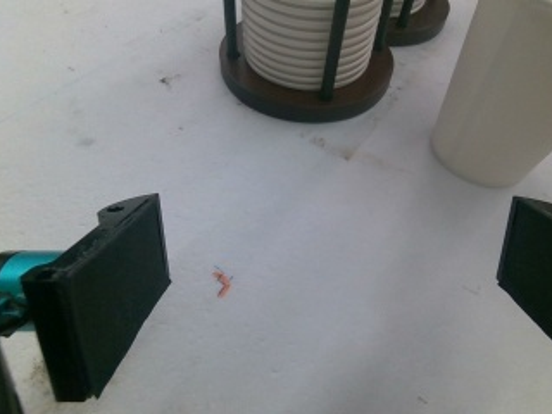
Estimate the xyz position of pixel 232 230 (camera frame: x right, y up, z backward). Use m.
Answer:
(-0.019, -0.010, -0.166)

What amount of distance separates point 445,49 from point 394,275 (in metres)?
0.191

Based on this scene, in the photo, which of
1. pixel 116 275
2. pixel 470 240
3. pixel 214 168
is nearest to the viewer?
pixel 116 275

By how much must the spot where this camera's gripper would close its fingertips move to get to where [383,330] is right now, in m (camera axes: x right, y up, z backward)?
(0.025, -0.040, -0.028)

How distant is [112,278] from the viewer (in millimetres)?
77

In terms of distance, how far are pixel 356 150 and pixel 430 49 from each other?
12.4 cm

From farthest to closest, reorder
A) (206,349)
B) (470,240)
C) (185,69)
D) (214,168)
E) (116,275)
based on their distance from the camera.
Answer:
(185,69) → (214,168) → (470,240) → (206,349) → (116,275)

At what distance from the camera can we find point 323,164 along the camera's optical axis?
191 millimetres

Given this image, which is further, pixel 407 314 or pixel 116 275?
pixel 407 314

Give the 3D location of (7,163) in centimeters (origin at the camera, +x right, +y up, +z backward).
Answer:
(-12.8, 2.1, -18.6)

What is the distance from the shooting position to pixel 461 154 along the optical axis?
0.585 feet

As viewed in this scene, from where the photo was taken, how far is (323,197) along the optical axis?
0.585 ft

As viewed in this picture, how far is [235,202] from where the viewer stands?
17.5cm

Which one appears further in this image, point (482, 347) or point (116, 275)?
point (482, 347)

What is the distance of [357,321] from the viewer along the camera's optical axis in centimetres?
14.3

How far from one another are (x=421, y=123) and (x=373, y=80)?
0.038 m

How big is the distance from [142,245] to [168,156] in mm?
110

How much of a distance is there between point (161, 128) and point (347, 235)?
0.114 metres

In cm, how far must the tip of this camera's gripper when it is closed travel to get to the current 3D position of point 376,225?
6.4

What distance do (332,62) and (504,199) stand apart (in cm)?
11.0

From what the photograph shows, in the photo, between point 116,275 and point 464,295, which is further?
point 464,295

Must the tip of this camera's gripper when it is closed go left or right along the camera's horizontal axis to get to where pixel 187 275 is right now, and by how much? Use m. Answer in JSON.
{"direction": "left", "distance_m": 0.052}

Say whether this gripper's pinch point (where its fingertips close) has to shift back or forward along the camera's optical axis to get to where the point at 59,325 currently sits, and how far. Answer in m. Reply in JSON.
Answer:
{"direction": "back", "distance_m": 0.049}

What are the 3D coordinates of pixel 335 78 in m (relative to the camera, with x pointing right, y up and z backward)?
(0.031, 0.067, -0.194)

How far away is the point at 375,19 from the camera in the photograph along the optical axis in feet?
0.634

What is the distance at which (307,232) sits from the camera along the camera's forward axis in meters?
0.167

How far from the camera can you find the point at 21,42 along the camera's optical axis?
0.247m
